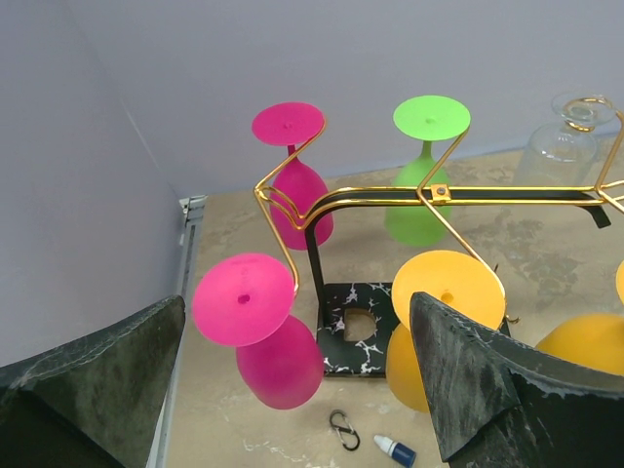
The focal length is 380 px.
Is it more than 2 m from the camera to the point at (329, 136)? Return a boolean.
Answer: false
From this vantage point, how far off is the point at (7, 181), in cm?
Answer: 37.7
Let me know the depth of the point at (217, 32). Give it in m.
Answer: 0.560
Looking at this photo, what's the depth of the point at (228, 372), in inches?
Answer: 21.6
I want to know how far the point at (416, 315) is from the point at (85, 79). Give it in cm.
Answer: 59.4
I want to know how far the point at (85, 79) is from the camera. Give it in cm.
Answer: 53.3
